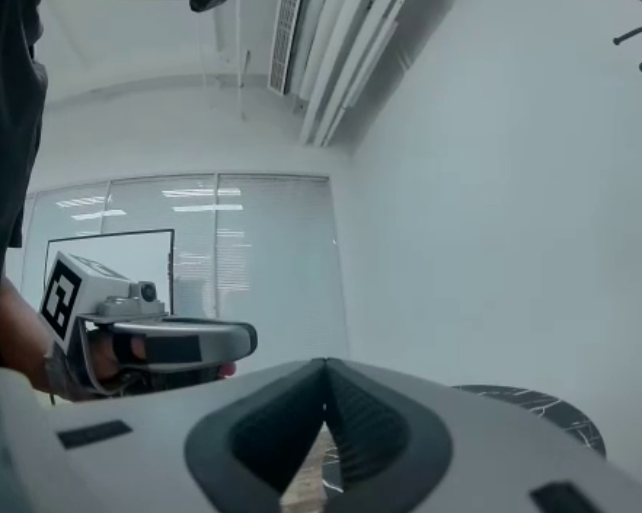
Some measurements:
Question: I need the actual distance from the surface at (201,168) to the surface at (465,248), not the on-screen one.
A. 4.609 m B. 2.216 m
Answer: B. 2.216 m

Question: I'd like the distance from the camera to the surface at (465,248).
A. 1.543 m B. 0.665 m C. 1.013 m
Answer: C. 1.013 m

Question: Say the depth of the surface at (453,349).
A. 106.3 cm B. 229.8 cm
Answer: A. 106.3 cm

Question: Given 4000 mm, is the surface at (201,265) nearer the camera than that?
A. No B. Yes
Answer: B. Yes

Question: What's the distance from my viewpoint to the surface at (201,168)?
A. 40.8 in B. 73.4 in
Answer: B. 73.4 in

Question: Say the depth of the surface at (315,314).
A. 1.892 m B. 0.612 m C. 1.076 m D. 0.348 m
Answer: A. 1.892 m

